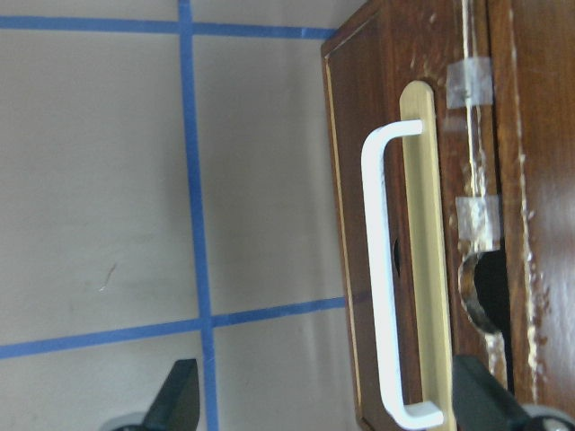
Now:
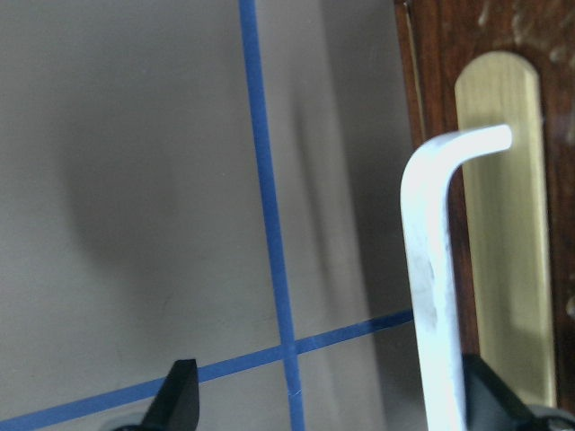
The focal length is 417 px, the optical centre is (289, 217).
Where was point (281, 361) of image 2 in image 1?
[199, 331]
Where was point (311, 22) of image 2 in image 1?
[234, 75]
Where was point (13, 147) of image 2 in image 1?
[9, 153]
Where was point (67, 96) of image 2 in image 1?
[49, 120]
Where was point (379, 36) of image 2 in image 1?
[290, 86]
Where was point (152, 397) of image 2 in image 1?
[92, 346]
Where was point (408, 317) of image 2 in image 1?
[311, 308]
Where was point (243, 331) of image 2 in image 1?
[169, 303]
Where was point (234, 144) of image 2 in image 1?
[170, 160]
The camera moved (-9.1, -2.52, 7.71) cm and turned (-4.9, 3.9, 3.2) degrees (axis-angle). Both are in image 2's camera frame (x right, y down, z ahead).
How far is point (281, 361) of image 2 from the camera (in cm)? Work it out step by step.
Same point in image 1: (199, 331)
Lens distortion: small
Corrected for the turn = (199, 331) rotated by (4.9, -3.9, -3.2) degrees = (176, 301)
Shift in x = 176 - 281 = -105 px
Pixels from centre = 176 - 289 = -113 px
Depth = (focal length · move right - pixels from centre · move ahead) / shift = (417 · (-9.1) - (-113) · 7.71) / (-105) = (-3794.7 - (-871.23)) / (-105) = -2923.47 / (-105) = 27.8 cm
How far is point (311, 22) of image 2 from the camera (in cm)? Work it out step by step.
Same point in image 1: (234, 75)
Lens distortion: small
Corrected for the turn = (234, 75) rotated by (4.9, -3.9, -3.2) degrees = (193, 36)
Shift in x = 193 - 311 = -118 px
Pixels from centre = 193 - 289 = -96 px
Depth = (focal length · move right - pixels from centre · move ahead) / shift = (417 · (-9.1) - (-96) · 7.71) / (-118) = (-3794.7 - (-740.16)) / (-118) = -3054.54 / (-118) = 25.9 cm
